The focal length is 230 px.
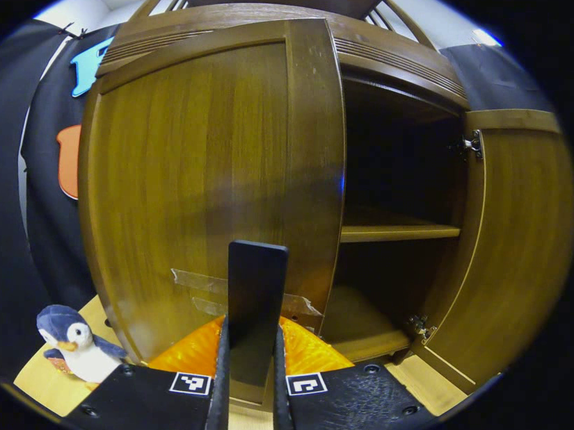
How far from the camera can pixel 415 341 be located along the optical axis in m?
0.308

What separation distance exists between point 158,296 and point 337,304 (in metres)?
0.429

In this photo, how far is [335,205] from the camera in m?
0.132

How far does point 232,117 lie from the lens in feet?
0.426

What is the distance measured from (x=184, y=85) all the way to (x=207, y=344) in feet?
0.649

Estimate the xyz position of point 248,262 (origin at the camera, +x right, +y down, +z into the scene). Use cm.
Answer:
(-1.9, 2.7, 10.5)

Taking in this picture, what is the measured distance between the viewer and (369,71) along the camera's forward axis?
194 millimetres

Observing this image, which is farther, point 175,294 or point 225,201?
point 175,294

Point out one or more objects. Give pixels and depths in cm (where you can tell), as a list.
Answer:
- wooden shelf [394,231]: 23.5 cm
- plush penguin [81,344]
- dark flat handle [256,294]: 10.6 cm

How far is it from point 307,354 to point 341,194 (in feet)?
0.334

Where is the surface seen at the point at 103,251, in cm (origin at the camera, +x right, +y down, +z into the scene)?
(-19.0, 4.2, 17.1)

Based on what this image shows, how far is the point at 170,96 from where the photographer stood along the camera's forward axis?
127 millimetres

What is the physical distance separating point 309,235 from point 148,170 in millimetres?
129

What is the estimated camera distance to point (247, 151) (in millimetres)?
133

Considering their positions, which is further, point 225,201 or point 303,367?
point 225,201

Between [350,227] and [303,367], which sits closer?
[303,367]

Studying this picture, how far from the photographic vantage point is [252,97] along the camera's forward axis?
0.125 metres

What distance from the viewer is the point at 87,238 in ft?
0.539
